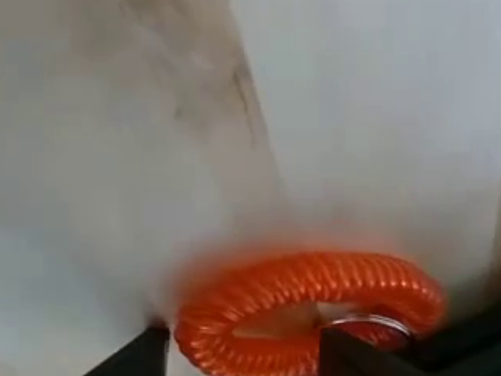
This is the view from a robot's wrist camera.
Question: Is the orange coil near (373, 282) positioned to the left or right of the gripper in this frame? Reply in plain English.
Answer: For alignment with the orange coil near (373, 282), the direction of travel is right.

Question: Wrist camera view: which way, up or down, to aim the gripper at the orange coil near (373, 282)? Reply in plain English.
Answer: To point right at the orange coil near (373, 282), the image-frame shift for the gripper is up.

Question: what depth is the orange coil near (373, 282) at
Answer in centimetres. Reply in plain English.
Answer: The depth at the orange coil near (373, 282) is 10.1cm.

